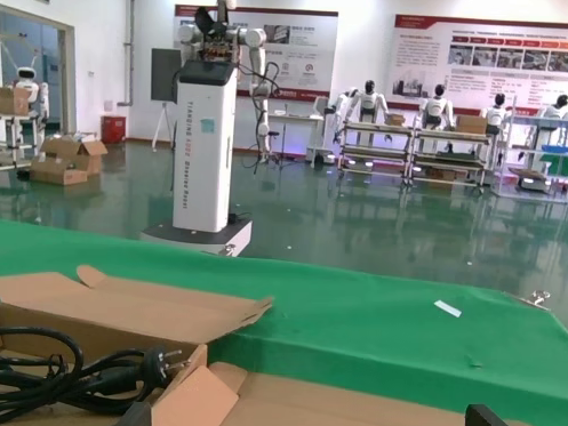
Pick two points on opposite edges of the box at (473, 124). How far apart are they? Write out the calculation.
True span: about 35.6 cm
Edge pixels: (457, 122), (486, 126)
Apparent span = sqrt((486 - 457)^2 + (126 - 122)^2) = 29 px
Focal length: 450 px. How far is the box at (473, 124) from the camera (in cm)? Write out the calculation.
Distance = focal length * true span / apparent span = 450 * 35.6 / 29 = 552.4 cm
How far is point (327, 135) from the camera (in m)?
6.247
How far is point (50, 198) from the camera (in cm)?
412.7
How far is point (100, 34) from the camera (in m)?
6.334
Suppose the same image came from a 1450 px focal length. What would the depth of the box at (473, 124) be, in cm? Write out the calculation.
Distance = focal length * true span / apparent span = 1450 * 35.6 / 29 = 1780.0 cm
